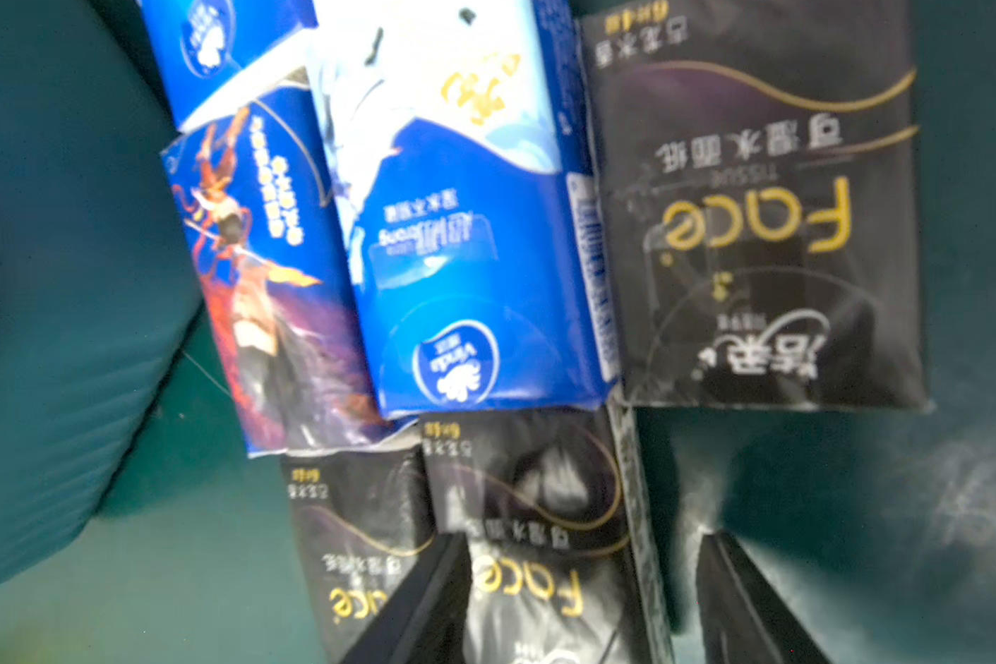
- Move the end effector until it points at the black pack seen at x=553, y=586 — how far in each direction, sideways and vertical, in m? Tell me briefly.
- Move 0.002 m left and 0.002 m down.
